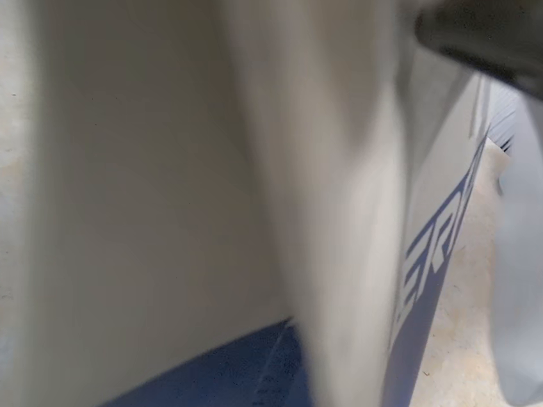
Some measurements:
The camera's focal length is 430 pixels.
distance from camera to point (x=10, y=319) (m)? 0.255 meters
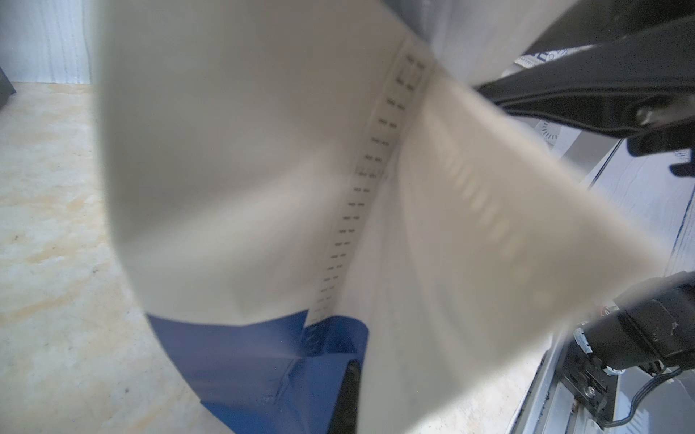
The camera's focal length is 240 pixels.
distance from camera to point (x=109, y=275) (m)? 0.223 meters
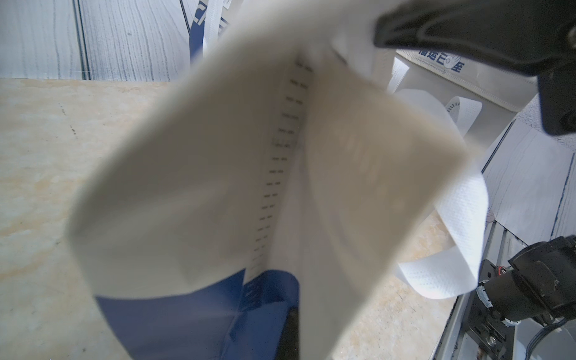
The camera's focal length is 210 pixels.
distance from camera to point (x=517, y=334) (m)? 0.312 meters
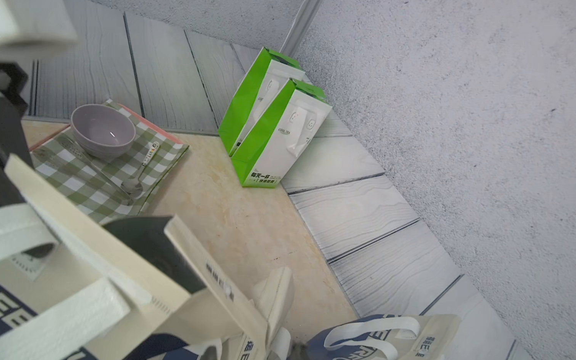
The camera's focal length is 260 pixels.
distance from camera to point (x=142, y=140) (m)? 0.572 meters
